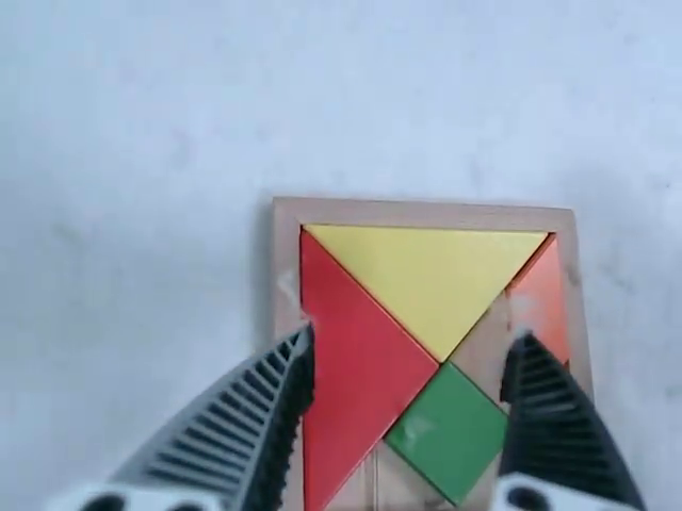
Distance from camera: which is greater, pixel (254,479) or the tray at (426,212)?
(a) pixel (254,479)
(b) the tray at (426,212)

(b)

Is pixel (258,390) in front of pixel (661,290), as seen from the camera?
(a) Yes
(b) No

(a)

Can you tell how far pixel (400,149) is from the camera?
(a) 185 mm
(b) 98 mm

(a)

For this image, is pixel (161,130) less than 100 mm away from the camera?
(a) Yes
(b) No

(b)

How far does pixel (52,179) lie from the point of view of this shot?
(a) 80 mm
(b) 21 mm
(c) 40 mm
(d) 157 mm

(d)

distance from pixel (661,290) to the tray at (426,212)?
(a) 112 mm
(b) 62 mm

(a)

What's the z-distance of pixel (373,327) from the camera?
(a) 161 mm
(b) 337 mm
(c) 77 mm
(d) 37 mm

(a)

